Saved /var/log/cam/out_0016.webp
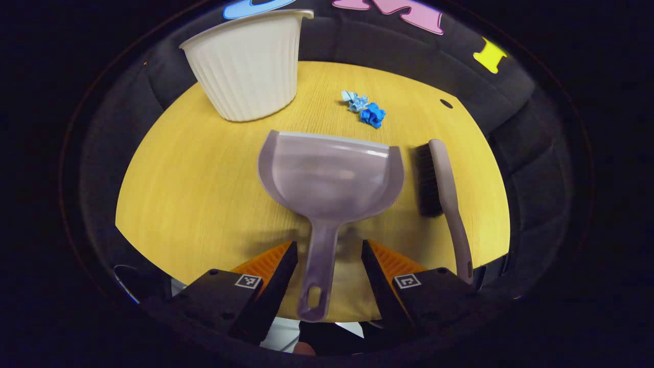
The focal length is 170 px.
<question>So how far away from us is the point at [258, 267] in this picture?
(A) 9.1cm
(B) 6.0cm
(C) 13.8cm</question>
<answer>A</answer>
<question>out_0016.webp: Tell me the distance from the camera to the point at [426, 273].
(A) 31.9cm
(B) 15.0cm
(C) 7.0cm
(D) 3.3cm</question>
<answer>C</answer>
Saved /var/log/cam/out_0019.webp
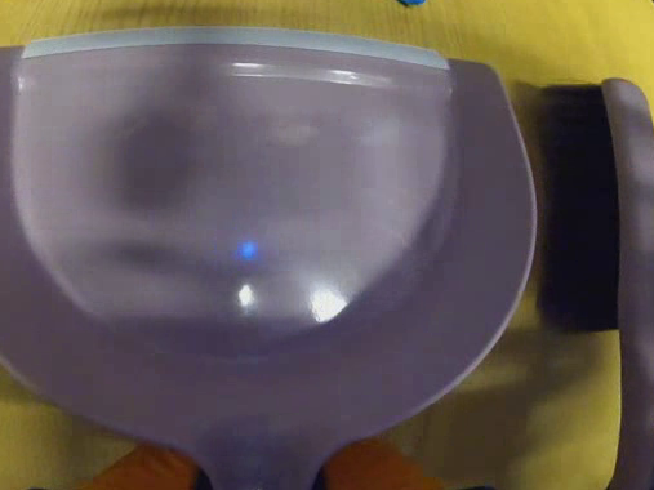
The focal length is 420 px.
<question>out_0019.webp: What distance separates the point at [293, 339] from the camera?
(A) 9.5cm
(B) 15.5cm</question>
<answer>B</answer>
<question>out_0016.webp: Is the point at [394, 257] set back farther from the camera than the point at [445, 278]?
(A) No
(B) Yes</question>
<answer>B</answer>
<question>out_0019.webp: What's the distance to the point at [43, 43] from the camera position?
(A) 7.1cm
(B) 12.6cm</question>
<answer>B</answer>
